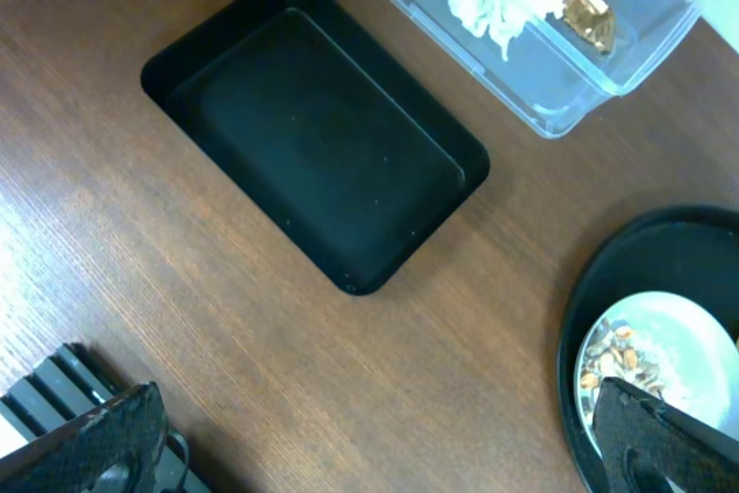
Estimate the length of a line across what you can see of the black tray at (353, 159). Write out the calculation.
Real span ≈ 19.1 cm
Edges: (244, 193), (385, 52)
Span in the image = √((385 − 244)² + (193 − 52)²) = 199 px
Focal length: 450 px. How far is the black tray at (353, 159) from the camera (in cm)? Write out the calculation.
Depth = focal length × real span / span in the image = 450 × 19.1 / 199 = 43.2 cm
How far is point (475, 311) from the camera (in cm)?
41.5
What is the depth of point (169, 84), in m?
0.392
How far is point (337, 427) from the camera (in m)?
0.373
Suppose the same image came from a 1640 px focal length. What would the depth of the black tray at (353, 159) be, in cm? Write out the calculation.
Depth = focal length × real span / span in the image = 1640 × 19.1 / 199 = 157.4 cm
